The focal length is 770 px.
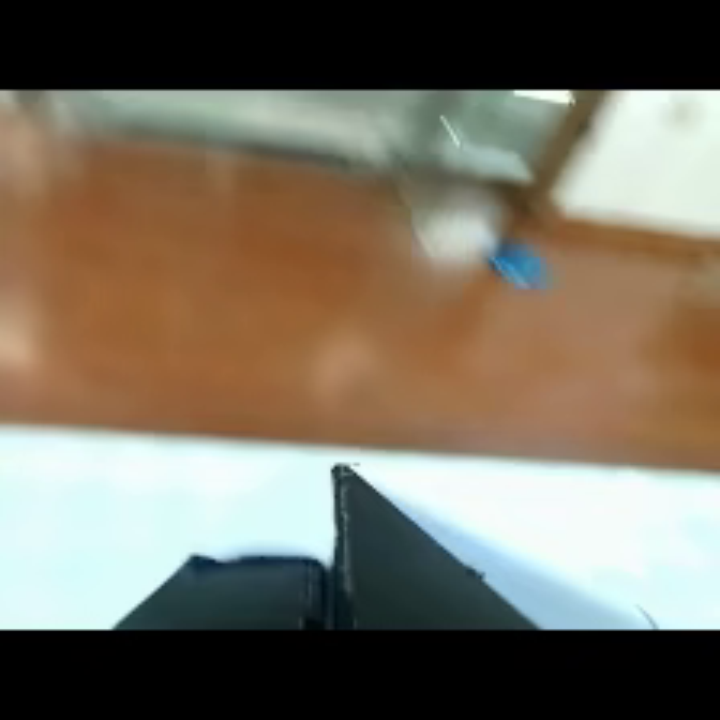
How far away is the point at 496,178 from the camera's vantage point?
1476 mm

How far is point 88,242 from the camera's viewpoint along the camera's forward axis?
3.377 feet

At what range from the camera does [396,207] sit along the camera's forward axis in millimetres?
1308

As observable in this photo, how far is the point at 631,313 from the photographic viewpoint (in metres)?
1.25

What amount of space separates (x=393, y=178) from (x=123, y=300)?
62.0 cm

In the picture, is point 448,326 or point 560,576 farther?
point 448,326

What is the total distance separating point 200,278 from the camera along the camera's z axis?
1035 mm

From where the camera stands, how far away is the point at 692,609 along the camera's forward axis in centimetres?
82.7

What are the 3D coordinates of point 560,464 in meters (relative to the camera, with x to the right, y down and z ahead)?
(0.276, 0.113, 0.946)

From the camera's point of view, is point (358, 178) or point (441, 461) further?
point (358, 178)

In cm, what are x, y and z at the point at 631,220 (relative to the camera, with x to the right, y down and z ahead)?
(57.5, -29.6, 149.8)

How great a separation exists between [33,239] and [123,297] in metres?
0.15

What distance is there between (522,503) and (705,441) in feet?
1.14

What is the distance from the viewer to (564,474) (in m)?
0.93

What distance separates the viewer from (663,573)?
855mm

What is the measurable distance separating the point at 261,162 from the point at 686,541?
2.853 feet

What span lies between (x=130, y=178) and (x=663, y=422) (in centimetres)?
85.2

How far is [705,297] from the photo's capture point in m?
1.36

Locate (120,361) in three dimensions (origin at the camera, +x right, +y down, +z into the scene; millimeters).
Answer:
(-246, -12, 885)

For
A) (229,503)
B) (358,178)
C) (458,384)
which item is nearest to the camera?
(229,503)

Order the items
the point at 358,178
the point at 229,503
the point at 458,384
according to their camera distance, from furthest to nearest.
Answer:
the point at 358,178 > the point at 458,384 > the point at 229,503

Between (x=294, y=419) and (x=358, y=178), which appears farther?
(x=358, y=178)

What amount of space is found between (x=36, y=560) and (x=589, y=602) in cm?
54.3
